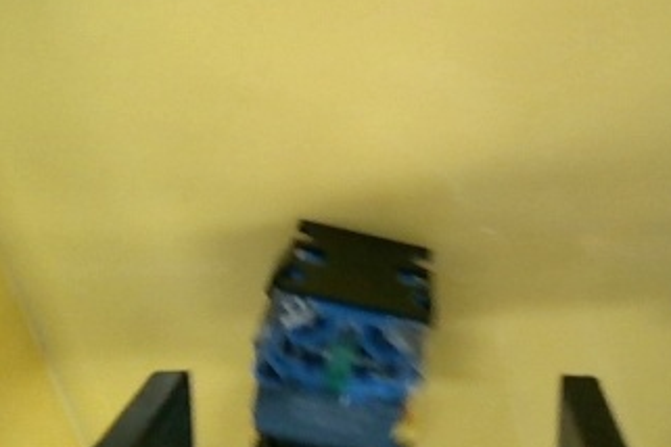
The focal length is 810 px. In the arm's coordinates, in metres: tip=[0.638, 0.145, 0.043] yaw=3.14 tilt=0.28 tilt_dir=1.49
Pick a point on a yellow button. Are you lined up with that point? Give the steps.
Yellow button: pixel (341, 370)
Where the gripper would land: (386, 372)
Gap right in the image ≈ -0.009 m
Gap up in the image ≈ 0.001 m
Image right, in the arm's axes = (cos(yaw), sin(yaw)) = (cos(3.14), sin(3.14)) = (-1.000, 0.002)
Image up, in the arm's axes = (-sin(yaw), cos(yaw)) = (-0.002, -1.000)
Move = gap right * image right + gap up * image up = -0.009 * (-1.000, 0.002) + 0.001 * (-0.002, -1.000) = (0.009, -0.001) m
Goal = tip + move = (0.638, 0.145) + (0.009, -0.001) = (0.647, 0.144) m
Length of the move = sqrt(0.009^2 + (-0.001)^2) = 0.009 m
Lined up (within 0.02 m)? 0.009 < 0.02, so yes
